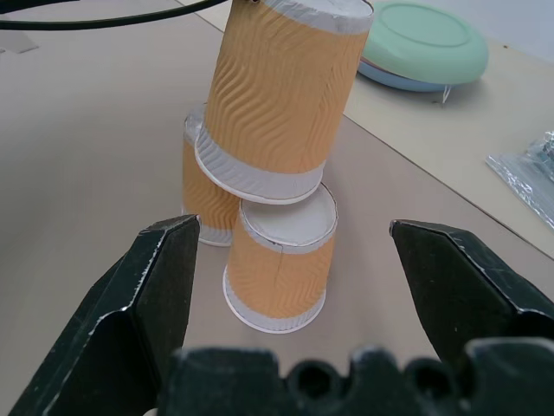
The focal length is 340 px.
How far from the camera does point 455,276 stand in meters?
0.071

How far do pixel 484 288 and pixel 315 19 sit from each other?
0.110m

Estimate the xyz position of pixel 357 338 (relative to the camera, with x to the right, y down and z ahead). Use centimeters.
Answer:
(5.4, 8.3, 21.5)

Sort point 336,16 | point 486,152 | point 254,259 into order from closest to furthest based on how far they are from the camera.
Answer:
1. point 336,16
2. point 254,259
3. point 486,152

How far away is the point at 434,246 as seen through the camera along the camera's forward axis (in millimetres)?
79

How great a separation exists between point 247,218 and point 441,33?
1.384 feet

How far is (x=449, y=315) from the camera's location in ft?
0.237

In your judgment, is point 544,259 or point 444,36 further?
point 444,36

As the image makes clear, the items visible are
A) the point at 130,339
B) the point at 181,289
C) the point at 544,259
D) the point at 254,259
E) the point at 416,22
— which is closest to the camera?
the point at 130,339

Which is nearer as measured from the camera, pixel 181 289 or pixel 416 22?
pixel 181 289

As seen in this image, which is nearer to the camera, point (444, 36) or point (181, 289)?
point (181, 289)

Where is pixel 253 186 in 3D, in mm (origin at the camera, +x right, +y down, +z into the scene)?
(-10, -11, 174)

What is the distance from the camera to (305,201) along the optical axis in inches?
7.71

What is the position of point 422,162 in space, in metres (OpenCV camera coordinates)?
(0.155, -0.047, 0.351)

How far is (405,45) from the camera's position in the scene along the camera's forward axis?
41.3cm

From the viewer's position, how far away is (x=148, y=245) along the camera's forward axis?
0.232ft

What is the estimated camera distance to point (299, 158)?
6.60 inches

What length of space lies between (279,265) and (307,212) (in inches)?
1.32

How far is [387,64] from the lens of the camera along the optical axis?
40.3cm

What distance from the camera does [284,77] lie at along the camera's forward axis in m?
0.142

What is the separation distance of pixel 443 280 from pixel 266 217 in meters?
0.118

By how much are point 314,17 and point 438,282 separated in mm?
104

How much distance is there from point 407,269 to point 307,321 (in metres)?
0.140
